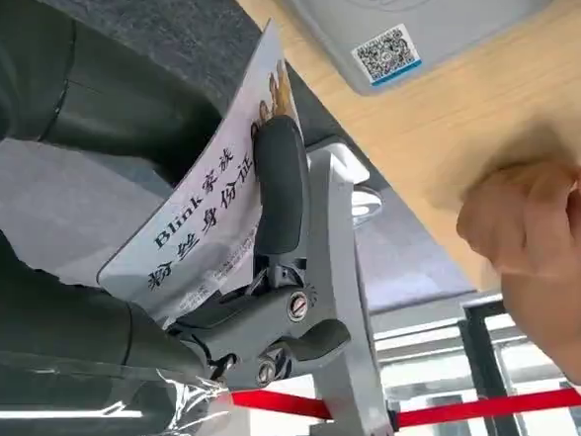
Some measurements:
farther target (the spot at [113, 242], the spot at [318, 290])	The spot at [113, 242].
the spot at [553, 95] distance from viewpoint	25.3 centimetres.
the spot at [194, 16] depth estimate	83.4 centimetres.
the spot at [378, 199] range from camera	179.4 centimetres.
